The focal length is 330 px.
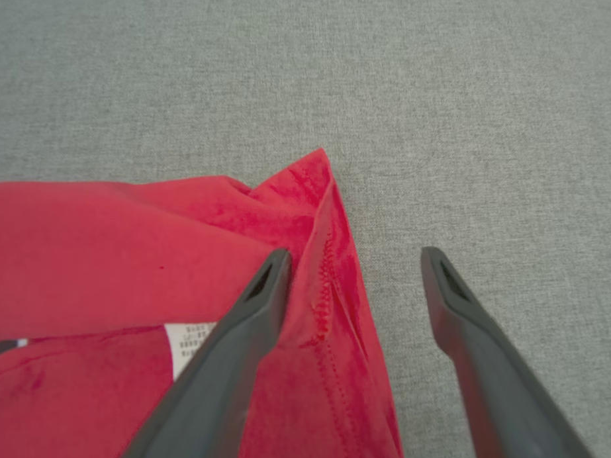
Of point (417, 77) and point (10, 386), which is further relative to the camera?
point (417, 77)

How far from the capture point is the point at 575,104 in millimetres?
164

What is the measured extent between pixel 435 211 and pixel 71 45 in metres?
0.210

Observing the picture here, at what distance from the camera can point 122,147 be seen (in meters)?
0.161

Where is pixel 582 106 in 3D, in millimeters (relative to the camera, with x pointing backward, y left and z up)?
(-163, -154, 69)

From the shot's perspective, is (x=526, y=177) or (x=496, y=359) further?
(x=526, y=177)

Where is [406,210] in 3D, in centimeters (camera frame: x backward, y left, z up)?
(-14.6, -4.6, 0.8)

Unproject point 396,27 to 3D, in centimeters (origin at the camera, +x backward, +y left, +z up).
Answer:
(-18.4, -5.3, 11.7)

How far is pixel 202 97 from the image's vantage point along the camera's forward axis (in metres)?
0.169

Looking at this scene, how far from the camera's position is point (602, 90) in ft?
0.549

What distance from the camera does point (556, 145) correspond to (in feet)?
0.509

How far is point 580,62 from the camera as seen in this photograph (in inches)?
6.85

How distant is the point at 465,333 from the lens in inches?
2.79

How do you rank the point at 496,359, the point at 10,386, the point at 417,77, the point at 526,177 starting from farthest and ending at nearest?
the point at 417,77
the point at 526,177
the point at 10,386
the point at 496,359

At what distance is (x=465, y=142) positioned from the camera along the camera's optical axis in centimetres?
15.6

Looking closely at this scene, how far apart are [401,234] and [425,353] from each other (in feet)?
0.166

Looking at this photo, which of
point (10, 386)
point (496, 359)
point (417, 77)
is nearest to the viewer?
point (496, 359)

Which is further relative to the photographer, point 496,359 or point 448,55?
point 448,55

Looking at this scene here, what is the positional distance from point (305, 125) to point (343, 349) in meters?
0.105

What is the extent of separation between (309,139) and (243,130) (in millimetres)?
32

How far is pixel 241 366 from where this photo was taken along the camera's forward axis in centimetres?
7.2

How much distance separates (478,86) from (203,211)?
15.5 cm
